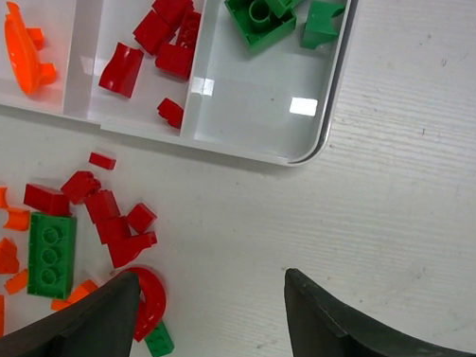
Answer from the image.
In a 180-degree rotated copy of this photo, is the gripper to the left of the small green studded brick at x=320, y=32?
no
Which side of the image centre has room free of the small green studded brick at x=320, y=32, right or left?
left
